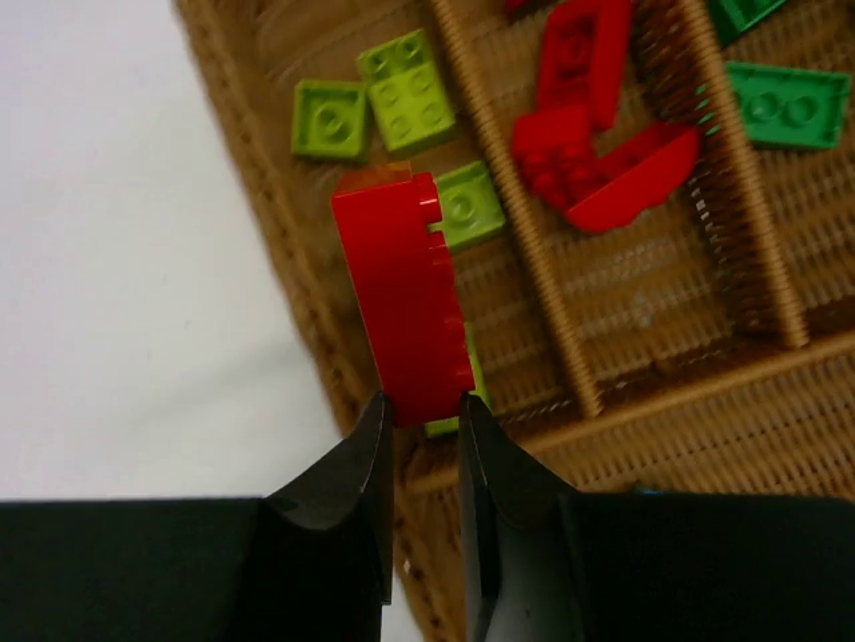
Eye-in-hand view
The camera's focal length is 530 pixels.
Q: If this photo were cut into a left photo and a right photo, which one, left or right, would the brown wicker tray at [672, 351] mostly be missing from?
A: left
Q: To move the brown wicker tray at [672, 351] to the centre of the picture, should it be slid right or left?
A: left
Q: Which side edge of the image is the green brick at [794, 107] not close to, left or right?
A: left
Q: When the green brick at [794, 107] is spotted before the red lego at [398, 261] during a straight side-to-side glance across the photo, toward which side, right or left, is the glance moving?
A: left
Q: Cropping in from just one edge, from which edge, bottom or top, would the green brick at [794, 107] survive longer than the red lego at [398, 261]?
A: bottom
